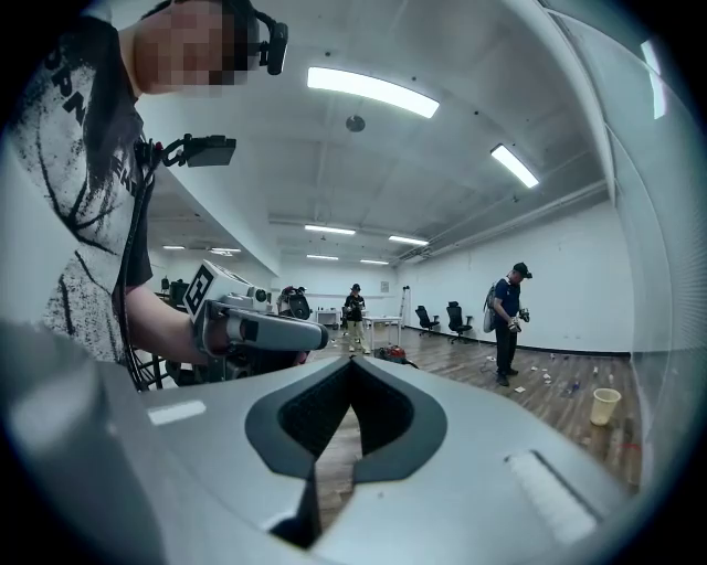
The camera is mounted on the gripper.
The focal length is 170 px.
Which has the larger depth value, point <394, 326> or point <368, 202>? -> Point <394, 326>.
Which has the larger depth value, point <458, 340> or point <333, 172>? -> Point <458, 340>.
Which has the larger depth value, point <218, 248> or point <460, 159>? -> Point <218, 248>.
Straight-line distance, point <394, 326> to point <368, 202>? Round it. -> Around 4.8 metres.
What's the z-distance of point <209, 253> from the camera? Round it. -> Around 5.4 metres.
